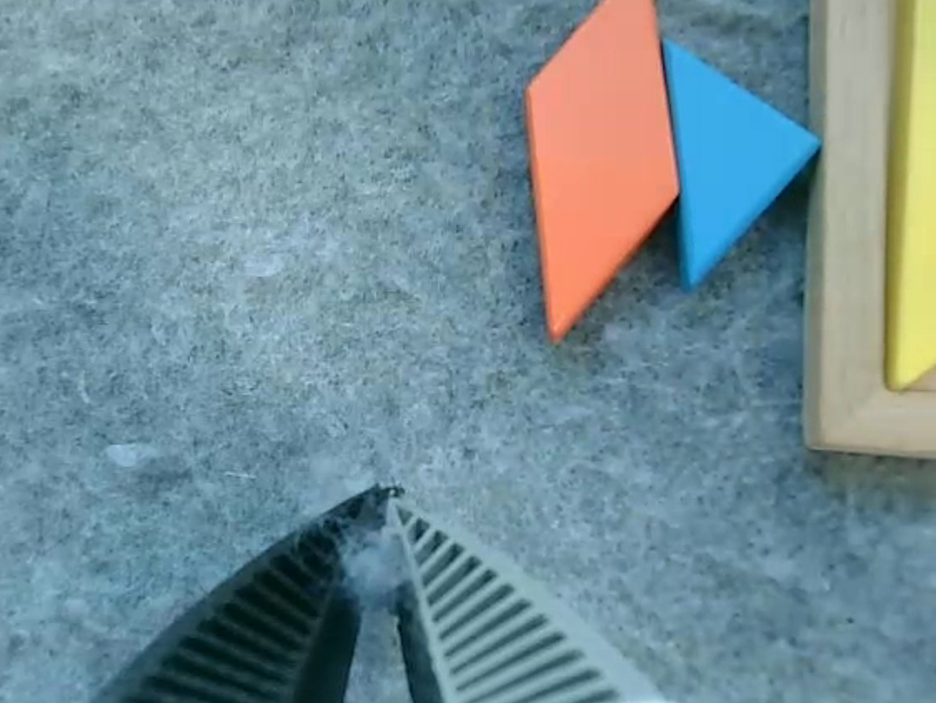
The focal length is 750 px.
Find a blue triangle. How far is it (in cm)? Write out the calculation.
Position in the image: (728, 155)
Endpoints: (678, 164), (814, 153)
Apparent span = sqrt((814 - 678)^2 + (164 - 153)^2) = 136 px
Physical span: about 2.3 cm
Depth = focal length * physical span / apparent span = 750 * 2.3 / 136 = 12.7 cm
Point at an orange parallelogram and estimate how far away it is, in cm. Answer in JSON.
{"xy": [603, 155], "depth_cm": 13.5}
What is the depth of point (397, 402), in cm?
14.4
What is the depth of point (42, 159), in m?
0.17
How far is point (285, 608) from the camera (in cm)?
10.1
